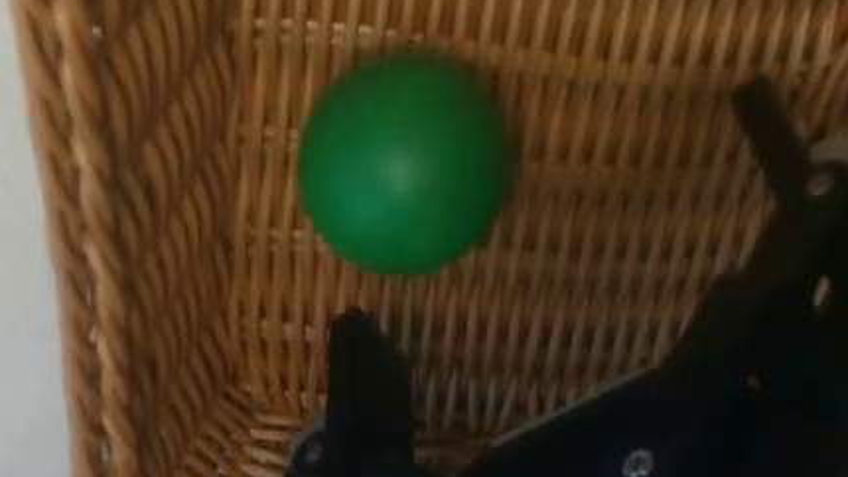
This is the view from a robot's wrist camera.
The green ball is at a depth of twenty-four centimetres.
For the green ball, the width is five centimetres.
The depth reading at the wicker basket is twenty-seven centimetres.
